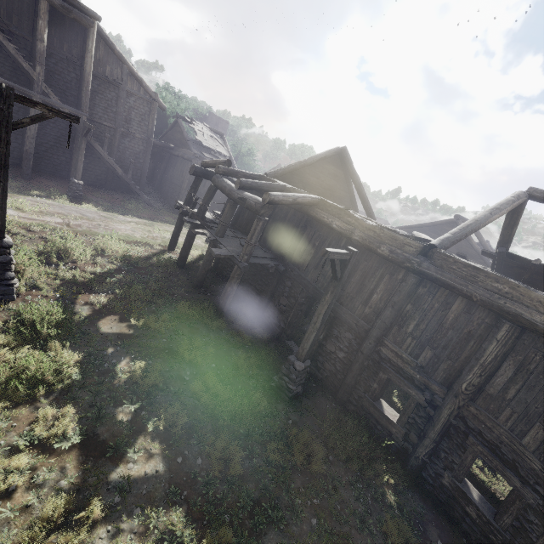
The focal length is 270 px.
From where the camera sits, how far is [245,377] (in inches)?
329

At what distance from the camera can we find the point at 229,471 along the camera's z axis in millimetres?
5383

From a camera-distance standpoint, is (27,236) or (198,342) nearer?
(198,342)

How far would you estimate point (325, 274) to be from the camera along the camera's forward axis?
10055 millimetres

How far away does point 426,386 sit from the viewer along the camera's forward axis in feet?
23.6

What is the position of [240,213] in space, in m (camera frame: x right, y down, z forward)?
(-1.72, -3.14, 14.65)

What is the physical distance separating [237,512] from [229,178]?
47.3 feet

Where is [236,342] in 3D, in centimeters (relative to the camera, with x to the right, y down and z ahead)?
(-124, 250, 959)

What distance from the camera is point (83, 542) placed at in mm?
3934

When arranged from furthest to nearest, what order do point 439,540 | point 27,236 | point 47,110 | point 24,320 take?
1. point 27,236
2. point 24,320
3. point 47,110
4. point 439,540

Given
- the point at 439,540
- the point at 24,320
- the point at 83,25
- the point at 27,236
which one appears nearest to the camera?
the point at 439,540

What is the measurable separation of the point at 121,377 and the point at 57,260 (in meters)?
6.07

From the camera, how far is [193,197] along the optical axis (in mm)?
14586

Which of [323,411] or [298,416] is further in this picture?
[323,411]

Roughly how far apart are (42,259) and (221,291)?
6878 mm

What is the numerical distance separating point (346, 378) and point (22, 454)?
7769 millimetres

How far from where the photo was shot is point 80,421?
215 inches

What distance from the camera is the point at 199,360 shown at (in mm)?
8062

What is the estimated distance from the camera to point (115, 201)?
20906 millimetres

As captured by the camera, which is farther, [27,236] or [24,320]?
[27,236]

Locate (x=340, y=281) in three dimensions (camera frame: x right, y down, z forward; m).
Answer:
(1.81, 0.26, 7.20)

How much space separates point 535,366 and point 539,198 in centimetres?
694

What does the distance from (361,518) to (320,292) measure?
6.18 meters
